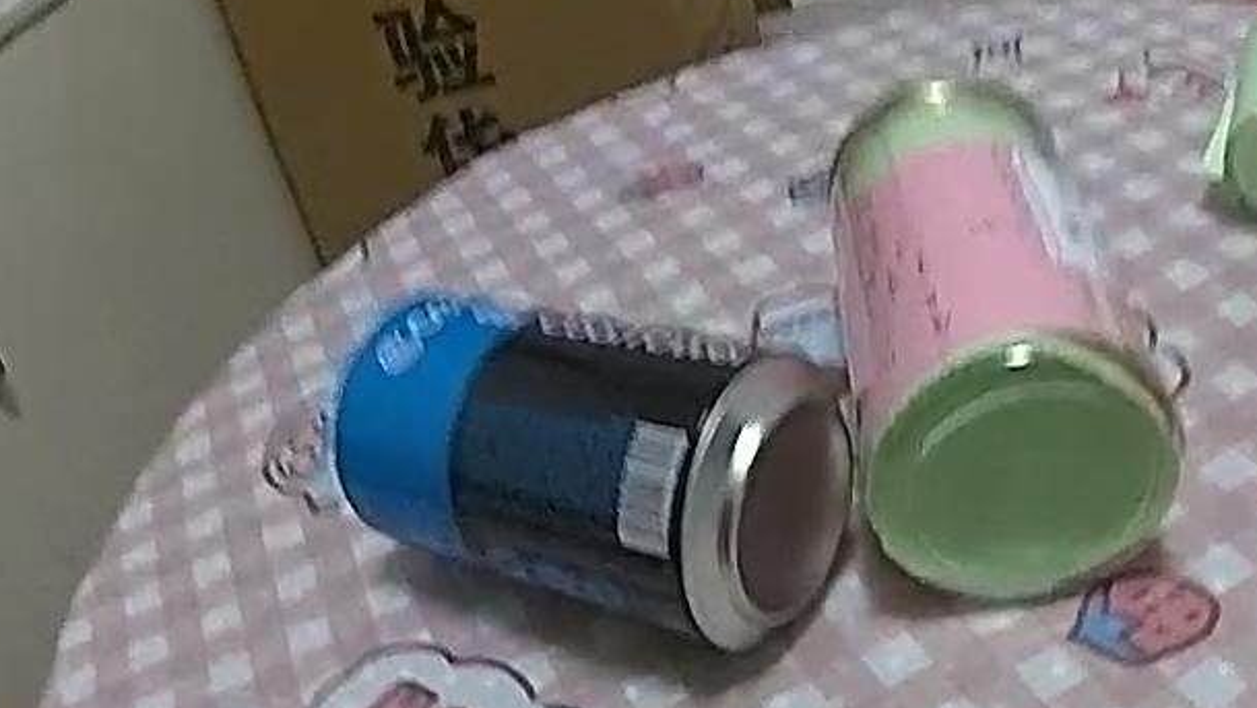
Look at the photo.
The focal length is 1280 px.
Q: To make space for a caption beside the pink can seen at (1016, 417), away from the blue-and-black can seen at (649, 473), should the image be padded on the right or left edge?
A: right
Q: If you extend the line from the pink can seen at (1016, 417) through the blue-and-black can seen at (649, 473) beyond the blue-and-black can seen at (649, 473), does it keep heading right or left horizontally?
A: left
